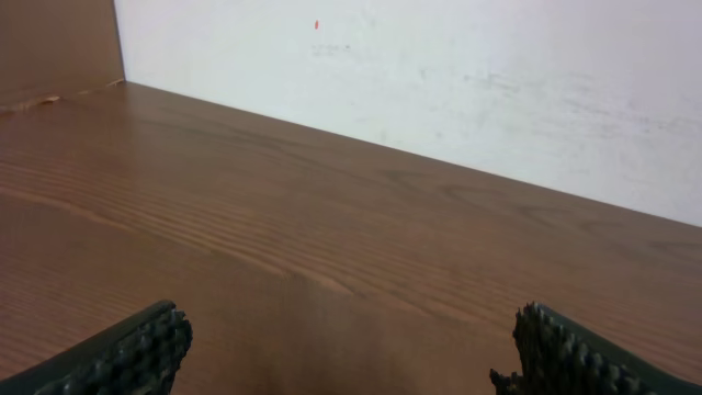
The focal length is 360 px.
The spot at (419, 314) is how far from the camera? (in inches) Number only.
12.5
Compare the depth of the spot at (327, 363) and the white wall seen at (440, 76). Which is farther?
white wall seen at (440, 76)
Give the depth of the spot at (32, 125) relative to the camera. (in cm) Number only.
46.8
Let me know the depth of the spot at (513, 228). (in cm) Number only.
46.9
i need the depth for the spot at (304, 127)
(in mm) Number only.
628
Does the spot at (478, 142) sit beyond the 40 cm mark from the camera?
Yes
